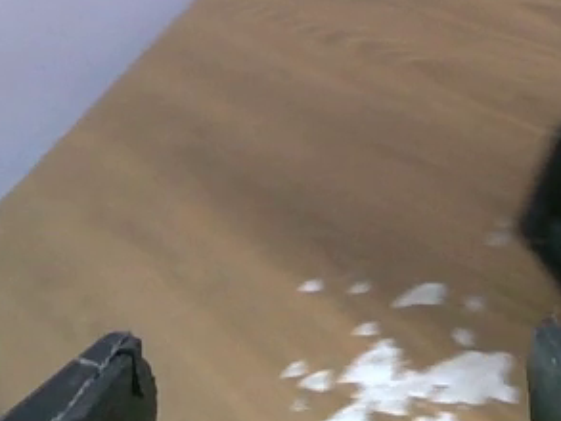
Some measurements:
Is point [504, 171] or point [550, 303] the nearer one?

Point [550, 303].

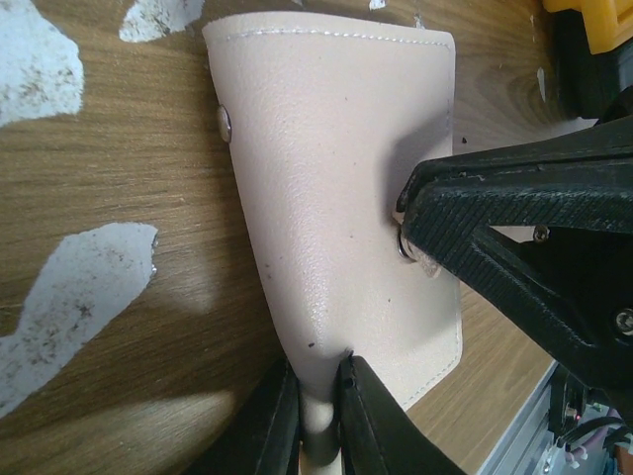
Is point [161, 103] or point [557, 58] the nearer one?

Point [161, 103].

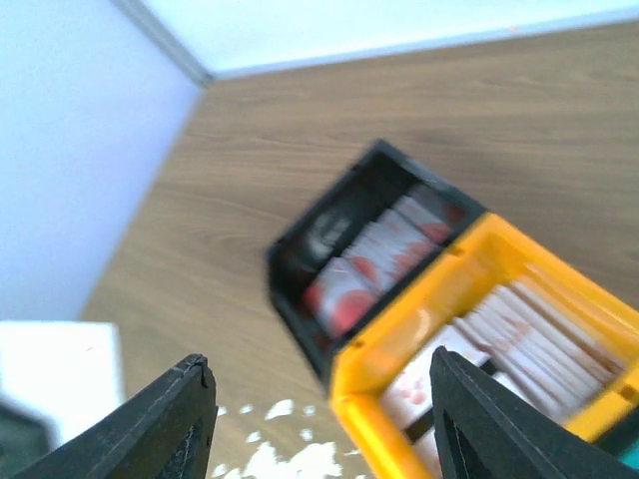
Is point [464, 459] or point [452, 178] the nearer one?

Point [464, 459].

